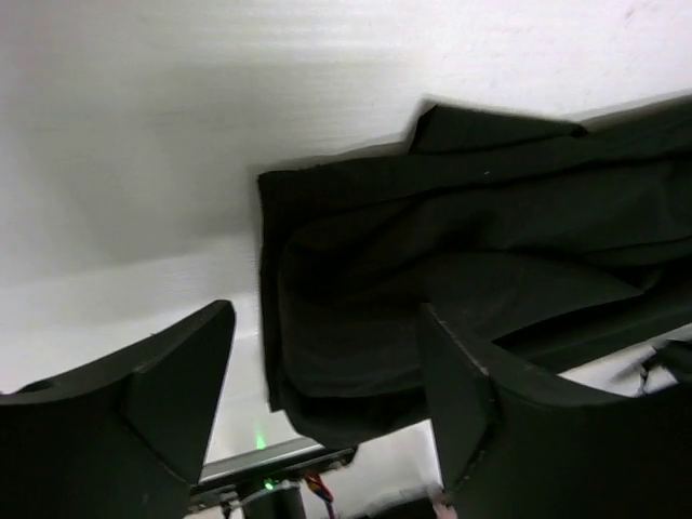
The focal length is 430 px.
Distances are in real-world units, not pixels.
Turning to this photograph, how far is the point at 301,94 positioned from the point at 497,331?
0.504 ft

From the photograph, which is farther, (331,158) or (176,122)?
(331,158)

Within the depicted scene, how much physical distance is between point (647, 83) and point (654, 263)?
118 mm

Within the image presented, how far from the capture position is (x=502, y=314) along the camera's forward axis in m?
0.206

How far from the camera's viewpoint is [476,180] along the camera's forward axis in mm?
168

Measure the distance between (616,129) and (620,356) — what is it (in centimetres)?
45.6

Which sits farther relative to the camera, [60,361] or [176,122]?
[60,361]

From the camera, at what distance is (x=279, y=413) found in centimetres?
33.1

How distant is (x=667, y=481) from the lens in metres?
0.038

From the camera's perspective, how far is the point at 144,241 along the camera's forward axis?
0.509 ft

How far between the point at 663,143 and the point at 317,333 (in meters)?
0.174

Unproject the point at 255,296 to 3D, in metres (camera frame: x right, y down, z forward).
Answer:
(-0.039, 0.016, 0.203)

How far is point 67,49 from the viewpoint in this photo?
0.330 feet

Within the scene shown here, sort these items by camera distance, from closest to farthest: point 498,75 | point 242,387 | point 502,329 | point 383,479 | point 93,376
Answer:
1. point 93,376
2. point 498,75
3. point 502,329
4. point 242,387
5. point 383,479

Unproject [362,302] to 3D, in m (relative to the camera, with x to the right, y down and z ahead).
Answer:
(0.011, 0.016, 0.181)

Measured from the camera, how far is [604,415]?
42 millimetres

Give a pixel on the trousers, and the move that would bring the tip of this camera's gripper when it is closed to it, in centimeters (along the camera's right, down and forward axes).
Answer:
(454,281), offset (5.6, -0.9, 3.4)

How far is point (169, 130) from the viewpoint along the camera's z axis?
0.124 metres
